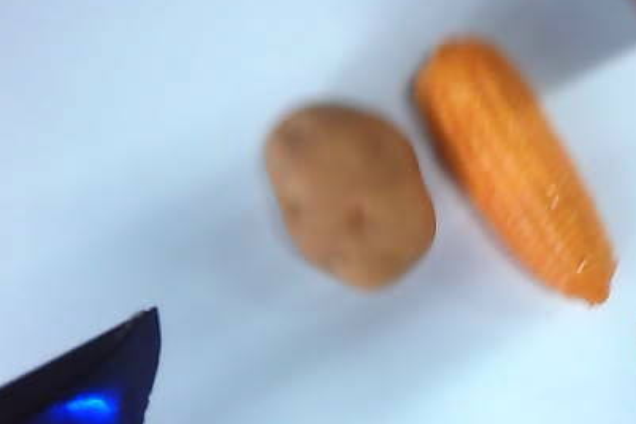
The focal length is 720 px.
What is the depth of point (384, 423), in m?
0.333
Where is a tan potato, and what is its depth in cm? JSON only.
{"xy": [346, 175], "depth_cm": 28.7}
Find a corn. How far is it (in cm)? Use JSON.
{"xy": [497, 143], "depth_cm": 30.2}
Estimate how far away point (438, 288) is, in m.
0.345
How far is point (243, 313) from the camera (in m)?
0.344
